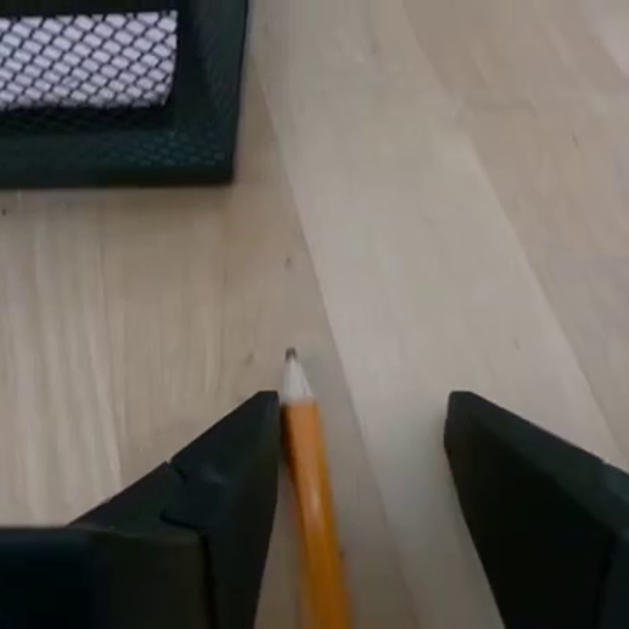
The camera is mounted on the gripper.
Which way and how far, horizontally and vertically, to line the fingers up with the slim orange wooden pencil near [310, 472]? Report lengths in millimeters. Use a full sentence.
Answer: For the TCP to aim directly at the slim orange wooden pencil near [310, 472], the required in-plane correction is 10 millimeters to the left and 2 millimeters down.
